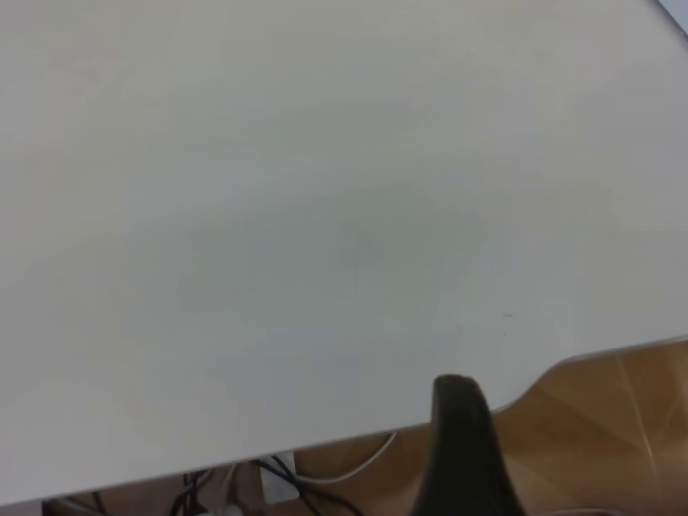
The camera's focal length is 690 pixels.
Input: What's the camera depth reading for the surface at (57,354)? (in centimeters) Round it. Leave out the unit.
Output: 47
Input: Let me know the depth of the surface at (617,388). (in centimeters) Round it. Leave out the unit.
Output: 116
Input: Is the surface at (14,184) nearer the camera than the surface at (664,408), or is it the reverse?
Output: surface at (14,184)
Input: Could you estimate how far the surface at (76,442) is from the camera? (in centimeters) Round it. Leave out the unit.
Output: 45
